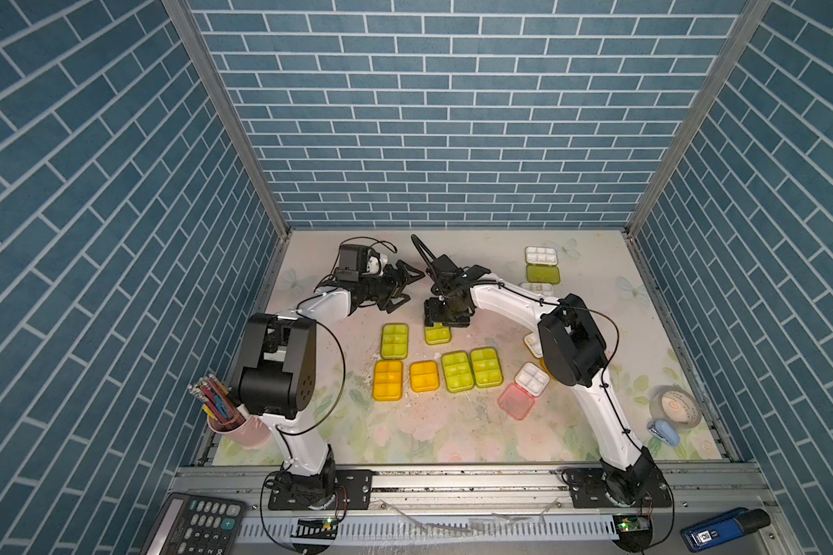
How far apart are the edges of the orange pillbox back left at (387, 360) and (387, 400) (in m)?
0.094
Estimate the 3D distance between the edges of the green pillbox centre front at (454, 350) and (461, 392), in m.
0.105
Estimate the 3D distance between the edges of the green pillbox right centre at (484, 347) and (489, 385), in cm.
9.7
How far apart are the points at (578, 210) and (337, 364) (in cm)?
88.8
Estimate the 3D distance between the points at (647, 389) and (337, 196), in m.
1.025
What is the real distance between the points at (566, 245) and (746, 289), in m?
0.495
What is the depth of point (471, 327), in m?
1.001
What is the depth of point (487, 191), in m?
1.155
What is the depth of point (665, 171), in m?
1.080
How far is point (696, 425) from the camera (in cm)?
81.0
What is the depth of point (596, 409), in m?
0.618
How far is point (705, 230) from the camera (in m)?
0.939
